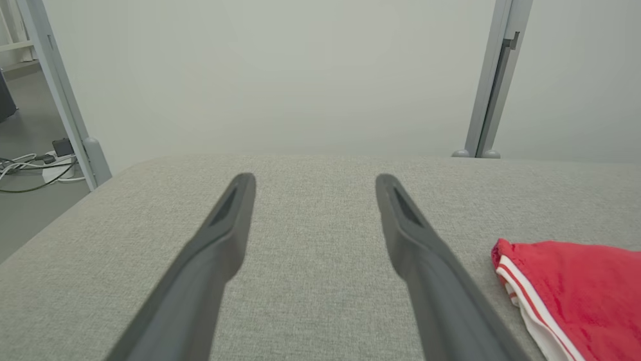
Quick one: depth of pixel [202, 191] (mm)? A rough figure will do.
Around 389 millimetres.

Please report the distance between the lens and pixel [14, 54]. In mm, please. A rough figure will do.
About 2397 millimetres from the camera.

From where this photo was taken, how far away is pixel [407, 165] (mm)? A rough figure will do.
It's about 438 millimetres away.

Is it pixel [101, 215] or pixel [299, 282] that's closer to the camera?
Pretty sure it's pixel [299, 282].

